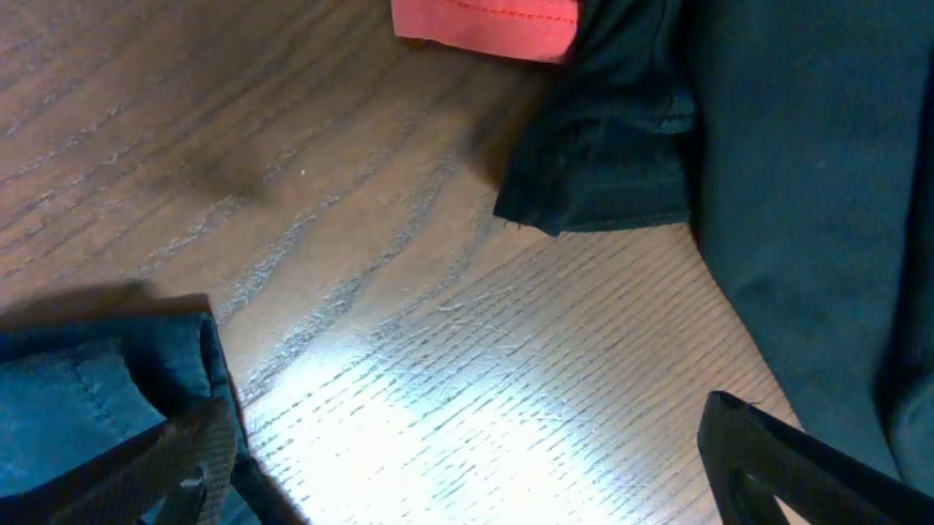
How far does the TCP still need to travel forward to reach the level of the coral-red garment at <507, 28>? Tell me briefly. About 8.5 centimetres.
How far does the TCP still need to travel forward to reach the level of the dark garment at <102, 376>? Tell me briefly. About 4.3 centimetres.
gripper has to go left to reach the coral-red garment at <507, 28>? Nope
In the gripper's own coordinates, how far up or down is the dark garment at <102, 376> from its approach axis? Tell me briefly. Move the gripper 2.1 centimetres down.
